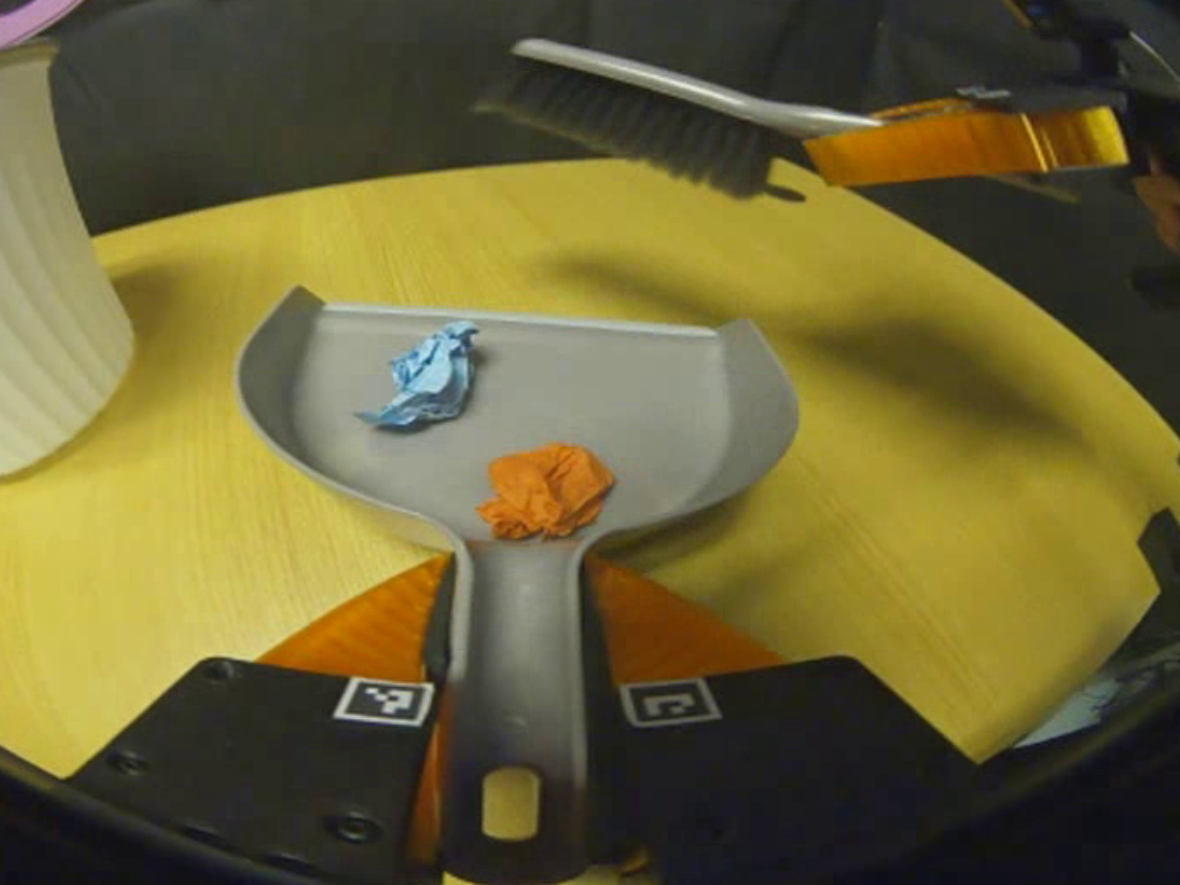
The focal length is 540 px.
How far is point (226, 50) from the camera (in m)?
0.323
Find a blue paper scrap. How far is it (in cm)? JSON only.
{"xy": [426, 375], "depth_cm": 20.7}
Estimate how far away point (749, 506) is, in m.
0.186
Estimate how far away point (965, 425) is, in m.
0.221
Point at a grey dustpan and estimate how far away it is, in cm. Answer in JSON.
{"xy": [633, 387], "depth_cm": 22.6}
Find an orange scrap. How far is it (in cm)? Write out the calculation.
Position in the image: (544, 490)
Edges: (489, 496), (613, 486)
Size in pixels = sqrt((613 - 489)^2 + (496 - 486)^2) = 124 px
Actual size ≈ 4.1 cm
Distance from the camera = focal length * actual size / size in pixels = 540 * 4.1 / 124 = 17.9 cm
